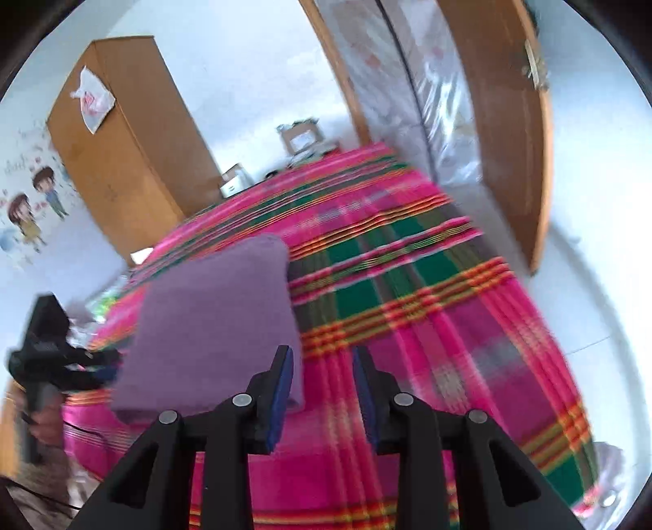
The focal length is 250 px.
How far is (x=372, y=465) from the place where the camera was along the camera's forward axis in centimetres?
11.0

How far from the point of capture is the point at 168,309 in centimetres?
24.1

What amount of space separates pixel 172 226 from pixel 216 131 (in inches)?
27.87

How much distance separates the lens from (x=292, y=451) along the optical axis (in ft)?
0.431

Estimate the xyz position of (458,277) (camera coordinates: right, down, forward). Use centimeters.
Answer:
(10.9, -0.6, 18.2)

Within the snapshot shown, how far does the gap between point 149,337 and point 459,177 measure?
6.708 feet

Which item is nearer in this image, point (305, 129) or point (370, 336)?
point (370, 336)

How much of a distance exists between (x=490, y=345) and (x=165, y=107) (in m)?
1.750

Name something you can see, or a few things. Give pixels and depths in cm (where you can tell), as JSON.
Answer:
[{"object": "wooden wardrobe", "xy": [122, 162]}, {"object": "cover", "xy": [448, 306], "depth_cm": 16.7}, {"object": "plastic-wrapped panel", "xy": [428, 102], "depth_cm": 125.0}]

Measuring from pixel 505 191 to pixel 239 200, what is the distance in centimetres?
138.2

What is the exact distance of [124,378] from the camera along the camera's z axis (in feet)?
0.629

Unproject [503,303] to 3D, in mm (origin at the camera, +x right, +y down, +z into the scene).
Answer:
(131, 13, 148)

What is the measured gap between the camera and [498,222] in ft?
3.829

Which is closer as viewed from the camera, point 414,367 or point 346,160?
point 414,367

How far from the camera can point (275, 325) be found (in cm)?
19.8

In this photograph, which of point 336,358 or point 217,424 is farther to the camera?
point 336,358

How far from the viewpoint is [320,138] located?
4.030ft

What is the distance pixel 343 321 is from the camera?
0.195m
